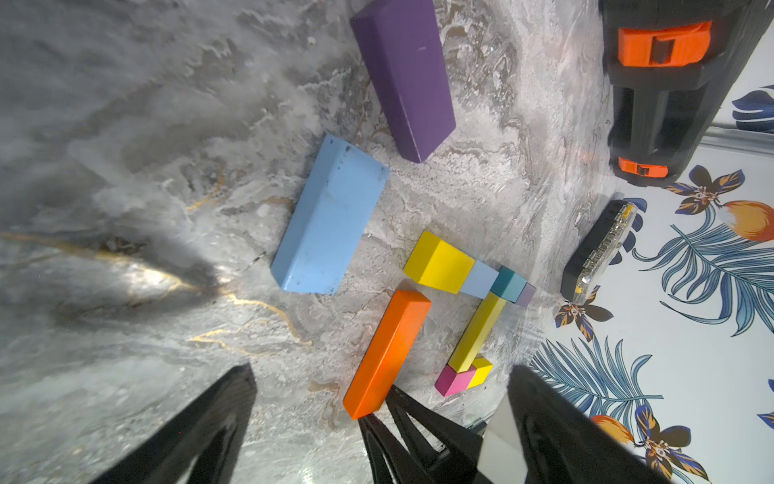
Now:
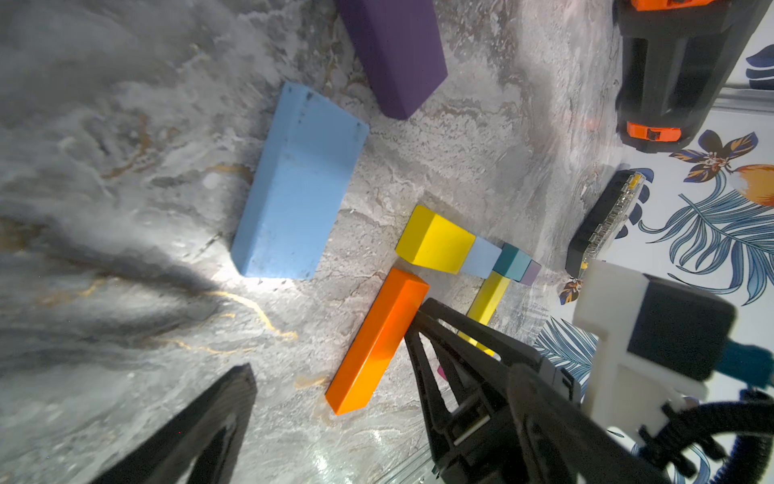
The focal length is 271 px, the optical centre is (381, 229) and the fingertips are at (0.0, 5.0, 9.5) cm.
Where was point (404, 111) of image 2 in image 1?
[419, 155]
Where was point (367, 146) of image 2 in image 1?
[386, 182]
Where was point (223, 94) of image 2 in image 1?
[280, 144]
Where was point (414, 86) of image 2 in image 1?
[427, 135]
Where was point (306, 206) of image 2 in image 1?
[336, 233]
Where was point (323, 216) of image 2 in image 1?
[349, 242]
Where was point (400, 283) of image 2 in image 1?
[406, 300]
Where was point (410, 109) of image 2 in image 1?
[424, 155]
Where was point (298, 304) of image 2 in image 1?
[318, 315]
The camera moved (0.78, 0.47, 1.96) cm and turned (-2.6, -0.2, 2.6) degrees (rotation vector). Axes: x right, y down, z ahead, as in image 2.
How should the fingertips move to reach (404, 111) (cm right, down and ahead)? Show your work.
Match in image 1: (419, 155)
Lens distortion: small
Without the rotation = (419, 155) rotated by (2.6, 0.2, -2.6) degrees = (417, 140)
Shift in y = 140 - 111 = 29 px
Pixels from centre = 140 - 229 = -89 px
Depth = (focal length * move down - pixels from centre * move ahead) / shift = (271 * 0.47 - (-89) * 1.96) / 29 = (127.37 - (-174.44)) / 29 = 301.81 / 29 = 10.4 cm
Right of the camera: about 0.9 cm
Down from the camera: about -4.2 cm
Offset = (right, down, depth) - fingertips = (0.9, -4.2, 10.4) - (0.0, 5.0, 9.5) = (0.9, -9.2, 0.9) cm
If I closed now, would that point be between the fingertips? no
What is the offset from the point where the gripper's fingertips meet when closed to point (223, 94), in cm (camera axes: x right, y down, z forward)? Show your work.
Match in image 1: (280, 144)
Lens distortion: small
Without the rotation = (280, 144) rotated by (2.6, 0.2, -2.6) degrees = (275, 135)
Shift in x = 275 - 223 = 52 px
Pixels from centre = 275 - 381 = -106 px
Depth = (focal length * move right - pixels from centre * move ahead) / shift = (271 * 0.78 - (-106) * 1.96) / 52 = (211.38 - (-207.76)) / 52 = 419.14 / 52 = 8.1 cm
Right of the camera: about -4.7 cm
Down from the camera: about -3.8 cm
Offset = (right, down, depth) - fingertips = (-4.7, -3.8, 8.1) - (0.0, 5.0, 9.5) = (-4.7, -8.8, -1.4) cm
If I closed now, would that point be between the fingertips? no
